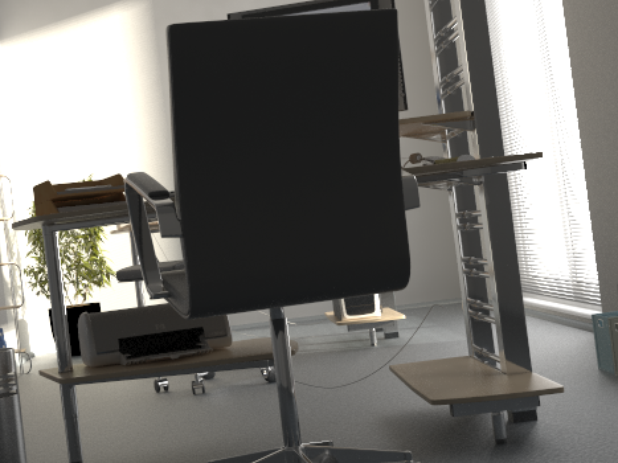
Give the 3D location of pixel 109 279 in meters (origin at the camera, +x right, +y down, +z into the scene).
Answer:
(-1.27, 0.31, 7.42)

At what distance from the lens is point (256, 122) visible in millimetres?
2397

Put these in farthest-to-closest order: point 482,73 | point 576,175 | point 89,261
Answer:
point 89,261 → point 576,175 → point 482,73

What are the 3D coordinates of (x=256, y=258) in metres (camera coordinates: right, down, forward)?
(-0.11, 0.06, 2.43)

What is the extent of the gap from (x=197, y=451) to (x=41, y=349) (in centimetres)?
464

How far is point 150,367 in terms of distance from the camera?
3.27 m

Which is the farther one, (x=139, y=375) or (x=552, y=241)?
(x=552, y=241)

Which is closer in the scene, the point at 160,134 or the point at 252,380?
the point at 252,380

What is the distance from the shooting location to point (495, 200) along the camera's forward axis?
3337mm

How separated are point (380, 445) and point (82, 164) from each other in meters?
5.07

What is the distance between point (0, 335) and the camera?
6.39 metres

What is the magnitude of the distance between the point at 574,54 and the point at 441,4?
155 centimetres

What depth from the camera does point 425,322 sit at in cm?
685

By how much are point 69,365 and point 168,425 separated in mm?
717

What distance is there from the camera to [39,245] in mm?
7279

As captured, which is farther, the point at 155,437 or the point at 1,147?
the point at 1,147

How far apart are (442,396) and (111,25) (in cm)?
543

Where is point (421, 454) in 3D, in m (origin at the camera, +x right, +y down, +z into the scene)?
(0.29, 0.57, 3.05)

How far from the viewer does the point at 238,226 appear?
2416 millimetres

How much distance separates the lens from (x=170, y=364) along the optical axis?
3.28 meters

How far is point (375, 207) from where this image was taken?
2504mm

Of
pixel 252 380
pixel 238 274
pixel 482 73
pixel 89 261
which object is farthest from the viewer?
pixel 89 261

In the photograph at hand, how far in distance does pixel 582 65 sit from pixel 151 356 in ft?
8.33
